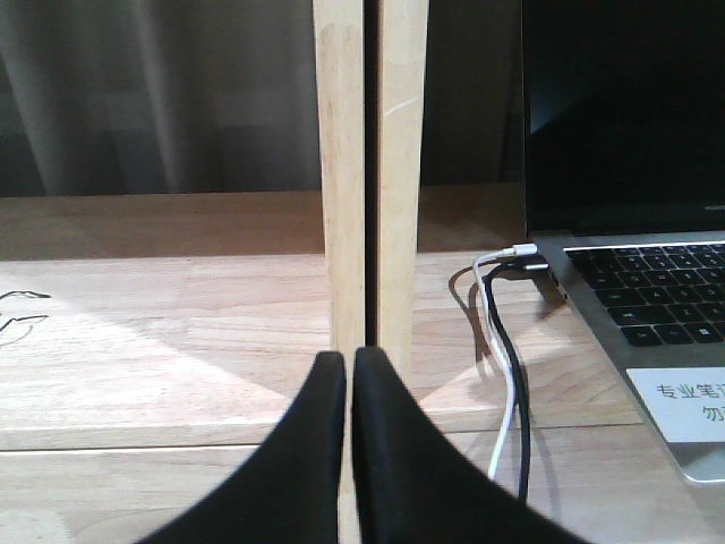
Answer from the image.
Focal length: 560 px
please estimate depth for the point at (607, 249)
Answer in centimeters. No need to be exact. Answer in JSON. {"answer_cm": 42}
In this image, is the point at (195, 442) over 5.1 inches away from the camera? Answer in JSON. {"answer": true}
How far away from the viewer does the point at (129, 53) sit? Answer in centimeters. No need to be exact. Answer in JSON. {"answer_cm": 59}
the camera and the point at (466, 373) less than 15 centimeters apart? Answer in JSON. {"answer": false}
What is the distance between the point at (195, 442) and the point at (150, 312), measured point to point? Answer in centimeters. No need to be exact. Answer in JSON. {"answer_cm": 11}
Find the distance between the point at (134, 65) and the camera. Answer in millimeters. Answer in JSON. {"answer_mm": 598}
